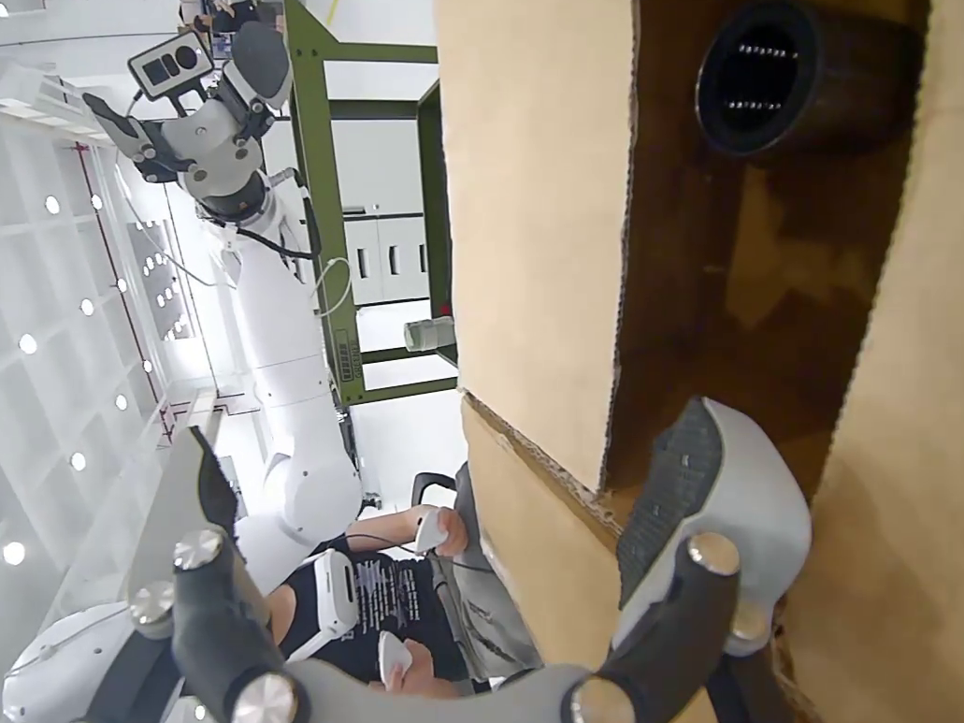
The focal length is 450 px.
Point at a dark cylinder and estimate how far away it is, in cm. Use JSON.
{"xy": [757, 79], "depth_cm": 15.6}
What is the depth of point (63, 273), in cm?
470.8
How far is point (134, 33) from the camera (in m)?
3.86
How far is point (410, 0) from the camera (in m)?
2.08
